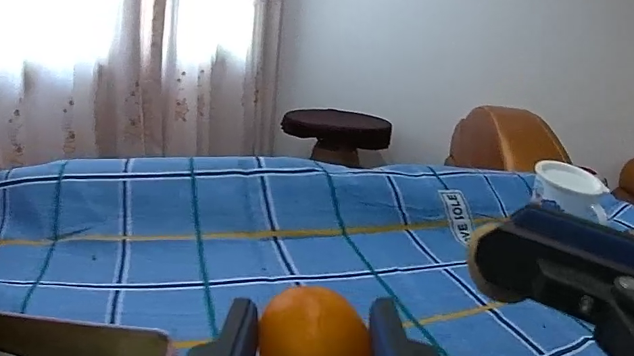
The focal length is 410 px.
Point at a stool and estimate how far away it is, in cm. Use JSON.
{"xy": [341, 132], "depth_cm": 211.0}
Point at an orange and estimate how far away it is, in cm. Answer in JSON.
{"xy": [315, 340], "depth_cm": 10.9}
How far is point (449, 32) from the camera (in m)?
2.29
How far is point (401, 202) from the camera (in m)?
0.48
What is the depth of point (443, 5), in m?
2.25
